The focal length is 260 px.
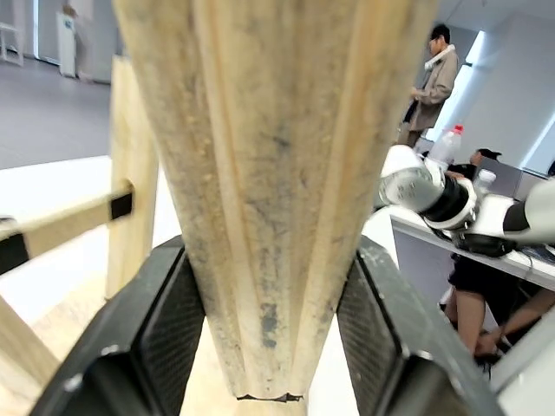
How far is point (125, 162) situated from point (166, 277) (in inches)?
7.04

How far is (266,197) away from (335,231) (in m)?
0.018

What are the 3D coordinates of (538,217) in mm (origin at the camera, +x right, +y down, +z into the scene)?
(295, -5, 296)

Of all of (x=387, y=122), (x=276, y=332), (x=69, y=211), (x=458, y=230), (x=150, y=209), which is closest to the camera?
(x=387, y=122)

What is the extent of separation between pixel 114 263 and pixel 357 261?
25.4 cm

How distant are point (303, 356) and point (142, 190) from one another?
18.8 cm

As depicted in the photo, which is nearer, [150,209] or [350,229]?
[350,229]

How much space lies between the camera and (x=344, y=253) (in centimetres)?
6.5

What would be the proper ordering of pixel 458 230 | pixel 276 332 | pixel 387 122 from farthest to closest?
pixel 458 230, pixel 276 332, pixel 387 122

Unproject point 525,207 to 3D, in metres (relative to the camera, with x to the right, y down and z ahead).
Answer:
(0.293, -0.017, 0.310)

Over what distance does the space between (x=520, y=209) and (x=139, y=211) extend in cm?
42.1

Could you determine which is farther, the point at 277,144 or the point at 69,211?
the point at 69,211

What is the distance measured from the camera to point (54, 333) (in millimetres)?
237

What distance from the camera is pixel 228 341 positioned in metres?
0.088

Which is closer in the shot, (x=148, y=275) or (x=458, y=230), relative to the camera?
(x=148, y=275)

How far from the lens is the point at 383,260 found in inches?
2.68

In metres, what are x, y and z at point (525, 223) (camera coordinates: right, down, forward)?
(0.291, 0.002, 0.307)

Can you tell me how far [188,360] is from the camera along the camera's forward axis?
2.80 inches

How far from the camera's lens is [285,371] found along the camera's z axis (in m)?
0.098

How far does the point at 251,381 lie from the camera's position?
0.342 feet

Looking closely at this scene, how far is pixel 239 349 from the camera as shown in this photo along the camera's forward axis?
0.092 metres

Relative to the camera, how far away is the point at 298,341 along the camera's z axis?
0.088m
